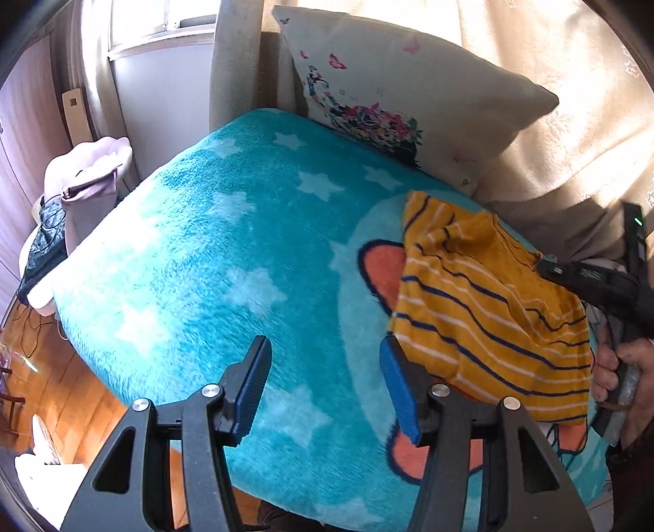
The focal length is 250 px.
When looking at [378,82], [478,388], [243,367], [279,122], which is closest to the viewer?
[243,367]

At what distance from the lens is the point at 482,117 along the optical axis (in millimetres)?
210

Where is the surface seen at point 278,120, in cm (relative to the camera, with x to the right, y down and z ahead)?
(-8.2, -26.4, 36.7)

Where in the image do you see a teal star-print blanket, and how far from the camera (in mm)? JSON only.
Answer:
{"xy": [229, 253], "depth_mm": 229}

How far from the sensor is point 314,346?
0.201 meters

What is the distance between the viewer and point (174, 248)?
0.218m

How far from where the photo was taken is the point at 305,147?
338mm

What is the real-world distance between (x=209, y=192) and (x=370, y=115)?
0.753 ft

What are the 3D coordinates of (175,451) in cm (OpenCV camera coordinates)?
(-11.5, 13.4, 13.1)

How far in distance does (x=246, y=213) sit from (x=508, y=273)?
338mm

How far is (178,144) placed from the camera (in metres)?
0.654

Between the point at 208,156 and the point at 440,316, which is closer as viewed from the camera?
the point at 440,316

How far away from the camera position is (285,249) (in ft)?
0.798

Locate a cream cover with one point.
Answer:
(572, 122)

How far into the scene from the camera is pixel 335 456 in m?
0.157

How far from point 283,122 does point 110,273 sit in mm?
349

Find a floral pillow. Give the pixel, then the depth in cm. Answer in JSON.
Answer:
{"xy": [401, 102], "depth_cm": 24.0}

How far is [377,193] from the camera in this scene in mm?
316

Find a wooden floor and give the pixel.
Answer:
(49, 368)

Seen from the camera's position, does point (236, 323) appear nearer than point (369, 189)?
Yes

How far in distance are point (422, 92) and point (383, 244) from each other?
0.189m
